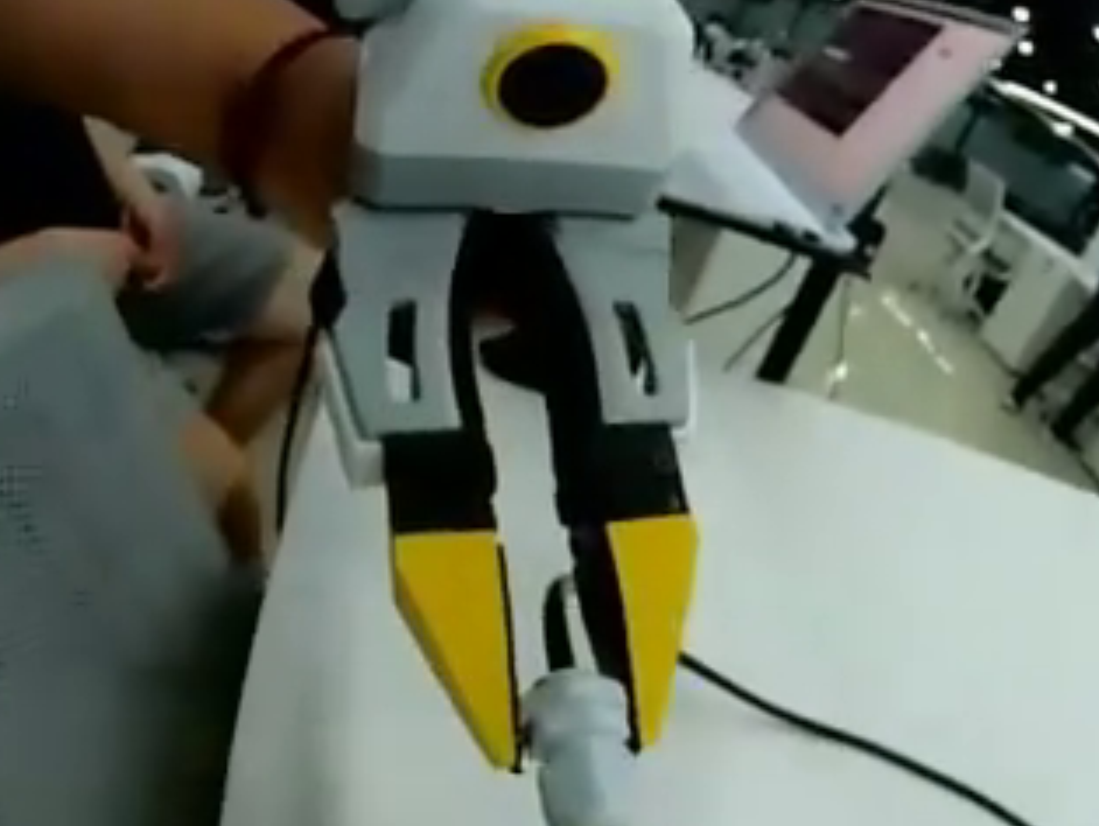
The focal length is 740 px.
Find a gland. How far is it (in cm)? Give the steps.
Location: (572, 743)
Opposite edges: (532, 767), (628, 749)
Size in the image = √((628 − 532)² + (767 − 749)²) = 98 px
Physical size ≈ 1.8 cm
Depth = focal length × physical size ÷ size in the image = 740 × 1.8 ÷ 98 = 13.6 cm
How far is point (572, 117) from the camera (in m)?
0.14
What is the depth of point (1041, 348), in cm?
357.8
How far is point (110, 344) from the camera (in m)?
0.23
